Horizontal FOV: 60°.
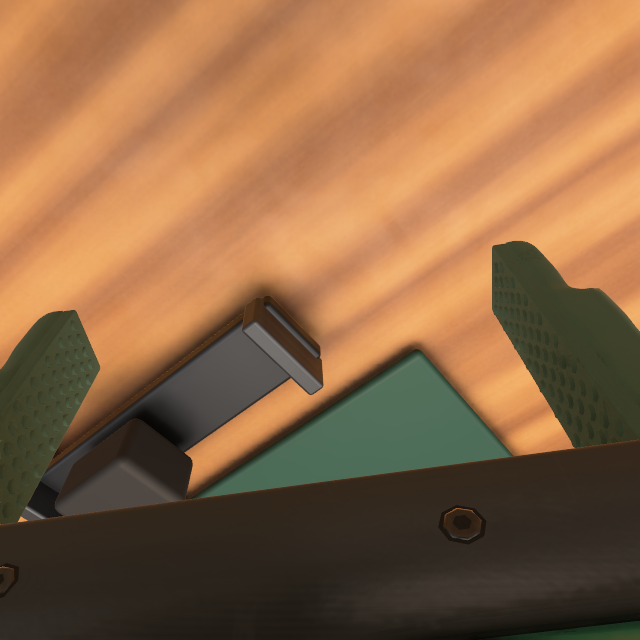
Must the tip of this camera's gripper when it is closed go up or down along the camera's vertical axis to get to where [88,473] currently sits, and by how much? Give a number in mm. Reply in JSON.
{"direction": "down", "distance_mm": 81}

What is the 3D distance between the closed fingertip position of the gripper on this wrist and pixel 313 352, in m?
0.15

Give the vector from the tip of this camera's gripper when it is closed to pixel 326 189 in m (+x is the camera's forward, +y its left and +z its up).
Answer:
(0.125, -0.012, 0.062)

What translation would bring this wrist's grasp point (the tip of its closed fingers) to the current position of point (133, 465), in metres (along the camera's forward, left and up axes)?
(0.122, 0.083, -0.074)

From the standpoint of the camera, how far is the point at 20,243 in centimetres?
28.6

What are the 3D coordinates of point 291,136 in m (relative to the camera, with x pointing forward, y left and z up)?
(0.264, 0.013, 0.087)

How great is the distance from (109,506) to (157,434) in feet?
0.14

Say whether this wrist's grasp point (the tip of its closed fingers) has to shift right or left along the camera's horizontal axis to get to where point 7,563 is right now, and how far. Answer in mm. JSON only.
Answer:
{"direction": "left", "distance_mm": 26}

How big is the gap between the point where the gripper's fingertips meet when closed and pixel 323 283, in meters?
0.15

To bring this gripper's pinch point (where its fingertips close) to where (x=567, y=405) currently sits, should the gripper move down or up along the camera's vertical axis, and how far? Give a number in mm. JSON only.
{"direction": "down", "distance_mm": 19}

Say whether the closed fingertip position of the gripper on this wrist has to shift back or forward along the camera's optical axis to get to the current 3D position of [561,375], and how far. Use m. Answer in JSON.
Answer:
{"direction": "back", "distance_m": 0.045}

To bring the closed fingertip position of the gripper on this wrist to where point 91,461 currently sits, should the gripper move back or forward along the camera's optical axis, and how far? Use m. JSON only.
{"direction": "forward", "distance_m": 0.140}

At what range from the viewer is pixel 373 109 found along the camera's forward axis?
259mm

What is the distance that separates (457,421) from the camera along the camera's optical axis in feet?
1.12

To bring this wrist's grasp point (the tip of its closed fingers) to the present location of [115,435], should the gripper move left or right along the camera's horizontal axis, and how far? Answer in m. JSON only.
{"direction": "left", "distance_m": 0.099}

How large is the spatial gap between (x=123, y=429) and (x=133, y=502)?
0.04 meters

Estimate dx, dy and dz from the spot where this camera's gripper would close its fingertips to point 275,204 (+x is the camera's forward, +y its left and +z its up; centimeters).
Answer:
(12.8, 1.3, 5.5)

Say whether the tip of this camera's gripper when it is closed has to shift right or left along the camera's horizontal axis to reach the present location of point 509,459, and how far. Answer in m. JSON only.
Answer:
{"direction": "right", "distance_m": 0.031}

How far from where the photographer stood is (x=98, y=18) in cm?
23.7

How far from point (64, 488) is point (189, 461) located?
0.06 metres
